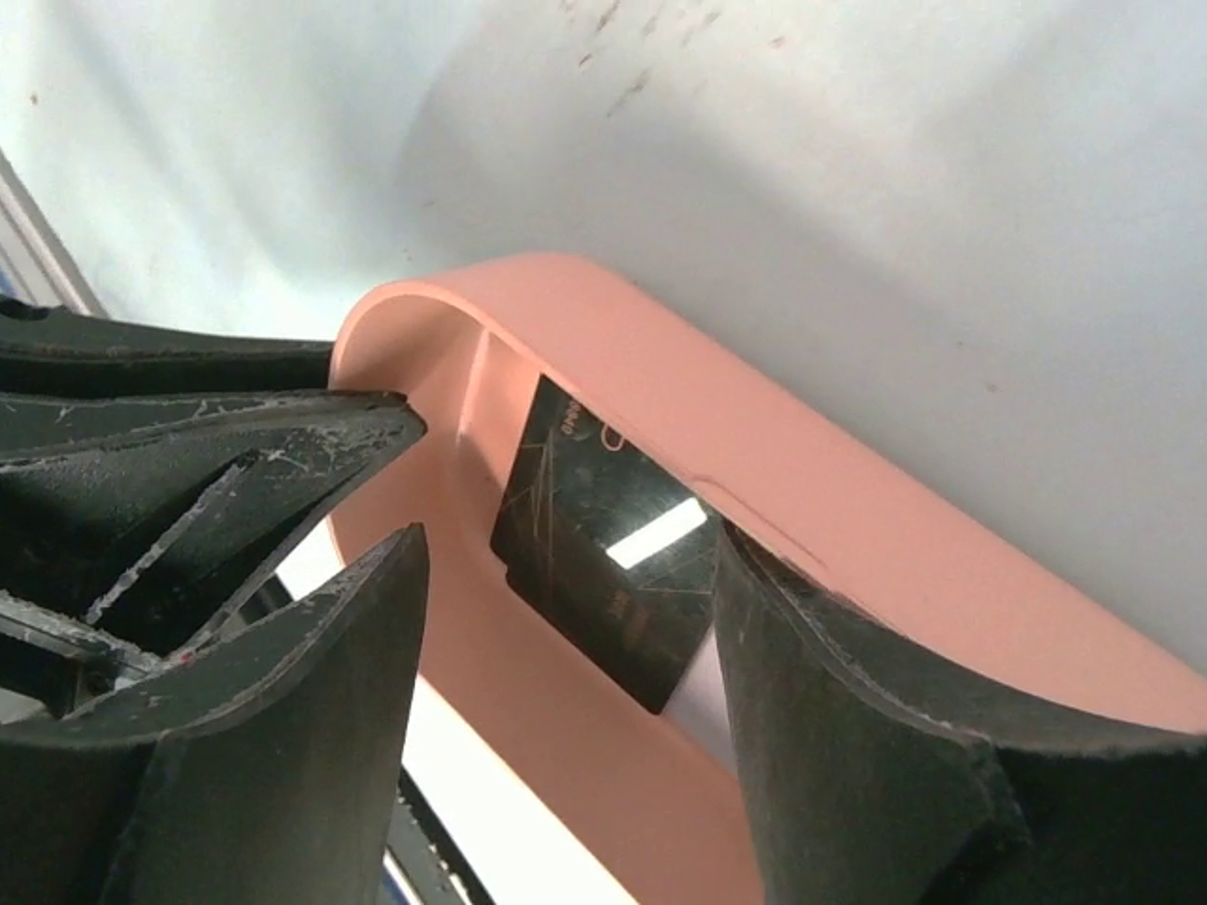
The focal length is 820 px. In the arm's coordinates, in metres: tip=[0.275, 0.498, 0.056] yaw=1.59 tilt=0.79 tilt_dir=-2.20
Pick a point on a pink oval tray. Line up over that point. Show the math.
Pink oval tray: pixel (828, 434)
Going straight down, the gripper lands at: (668, 478)
Offset right in the picture ≈ 0.034 m
Offset up in the picture ≈ 0.022 m
Picture right, in the arm's axes = (cos(yaw), sin(yaw)) = (cos(1.59), sin(1.59)) = (-0.019, 1.000)
Picture up, in the arm's axes = (-sin(yaw), cos(yaw)) = (-1.000, -0.019)
Move = offset right × picture right + offset up × picture up = 0.034 × (-0.019, 1.000) + 0.022 × (-1.000, -0.019) = (-0.023, 0.034) m
New position = tip + move = (0.275, 0.498) + (-0.023, 0.034) = (0.252, 0.532) m
Length of the move = √((-0.023)² + 0.034²) = 0.041 m
Lined up before the move (within 0.02 m)? 0.041 ≥ 0.02, so no
